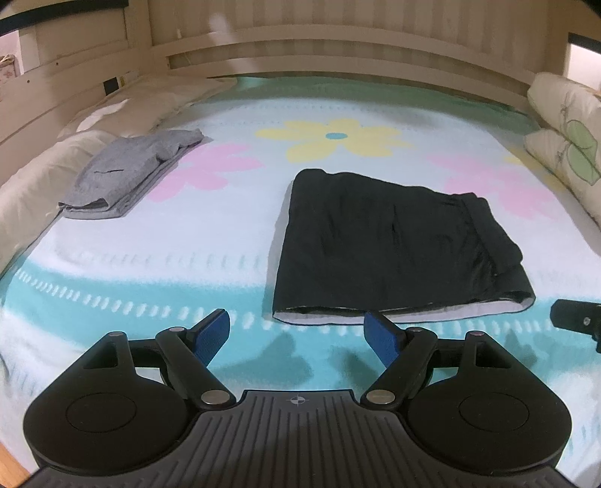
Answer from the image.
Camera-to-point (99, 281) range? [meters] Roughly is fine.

0.28 m

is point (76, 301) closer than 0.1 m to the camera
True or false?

false

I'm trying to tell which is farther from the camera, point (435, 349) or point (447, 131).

point (447, 131)

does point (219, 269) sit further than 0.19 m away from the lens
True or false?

true

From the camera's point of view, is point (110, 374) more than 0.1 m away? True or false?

false

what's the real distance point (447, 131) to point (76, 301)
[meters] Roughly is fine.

0.85 m

